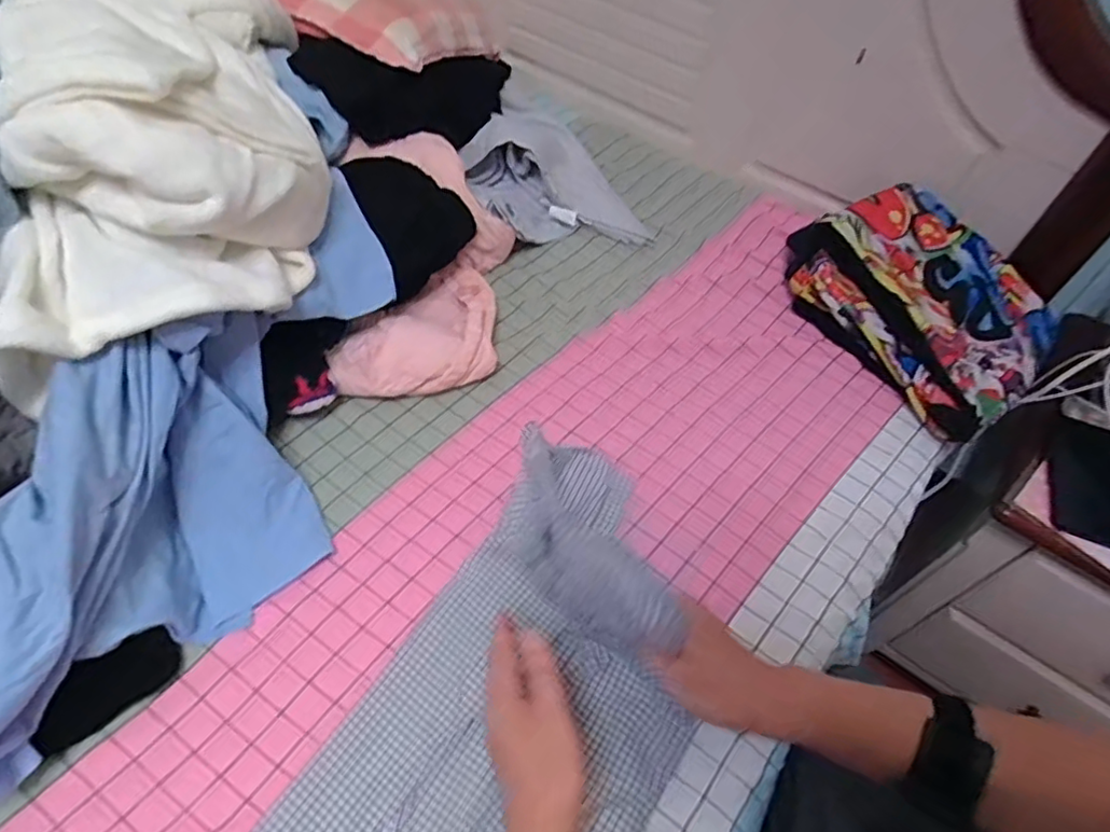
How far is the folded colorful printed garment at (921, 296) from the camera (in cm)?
80.6
